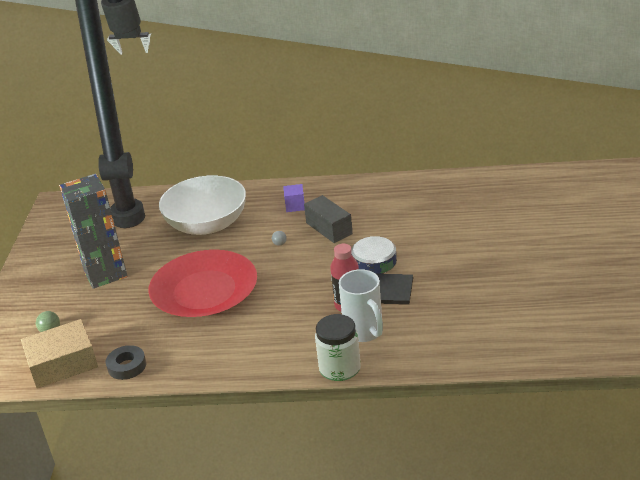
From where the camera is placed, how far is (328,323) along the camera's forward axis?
1.632m

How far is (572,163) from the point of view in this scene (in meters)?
2.136

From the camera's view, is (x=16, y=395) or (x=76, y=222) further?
(x=76, y=222)

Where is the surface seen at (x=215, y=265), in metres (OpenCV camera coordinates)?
(-0.202, 0.049, 1.939)

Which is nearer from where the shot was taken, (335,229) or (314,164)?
(335,229)

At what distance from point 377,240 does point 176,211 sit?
451mm

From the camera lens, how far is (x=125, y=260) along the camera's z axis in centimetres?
199.6

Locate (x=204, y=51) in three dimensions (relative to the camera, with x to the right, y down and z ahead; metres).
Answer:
(-0.572, -0.934, 4.960)

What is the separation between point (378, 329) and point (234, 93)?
302.8 cm

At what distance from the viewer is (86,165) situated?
4.137 m

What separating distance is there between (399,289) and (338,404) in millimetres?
1118

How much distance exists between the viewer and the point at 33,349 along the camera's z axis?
5.633 ft

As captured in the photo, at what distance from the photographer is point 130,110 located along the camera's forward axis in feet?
14.793

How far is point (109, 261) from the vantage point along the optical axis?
6.275 feet

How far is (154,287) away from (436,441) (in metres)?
1.144

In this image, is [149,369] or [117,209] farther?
[117,209]

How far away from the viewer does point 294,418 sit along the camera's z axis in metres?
2.842
